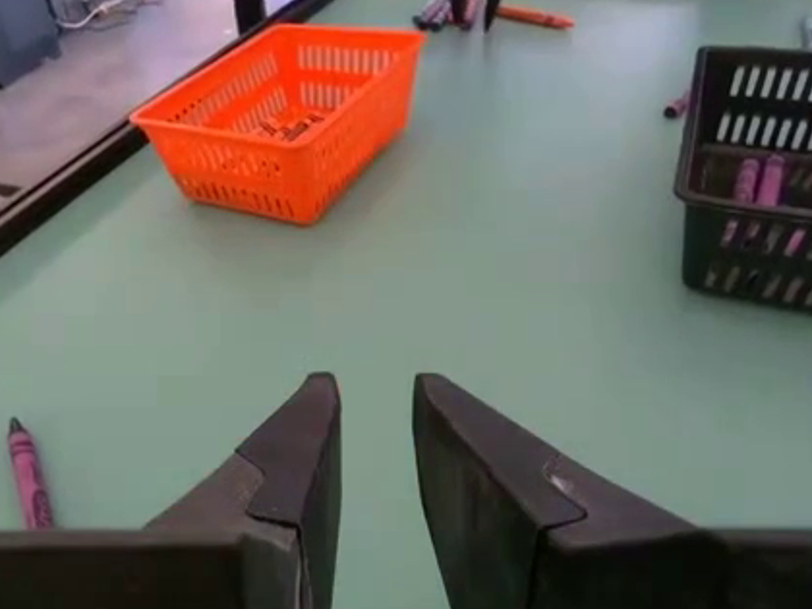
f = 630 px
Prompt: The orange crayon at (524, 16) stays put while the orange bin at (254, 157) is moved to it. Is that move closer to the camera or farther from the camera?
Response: Farther.

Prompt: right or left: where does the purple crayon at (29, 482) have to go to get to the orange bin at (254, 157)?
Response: Right.

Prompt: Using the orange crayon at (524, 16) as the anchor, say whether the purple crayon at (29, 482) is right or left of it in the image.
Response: Left.

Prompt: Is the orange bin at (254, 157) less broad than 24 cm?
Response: Yes.

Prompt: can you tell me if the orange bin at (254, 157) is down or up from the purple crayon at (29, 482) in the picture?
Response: Up.

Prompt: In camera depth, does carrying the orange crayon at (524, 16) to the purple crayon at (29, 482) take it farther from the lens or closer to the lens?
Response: Closer.

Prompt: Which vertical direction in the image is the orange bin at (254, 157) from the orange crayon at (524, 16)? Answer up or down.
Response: Down.

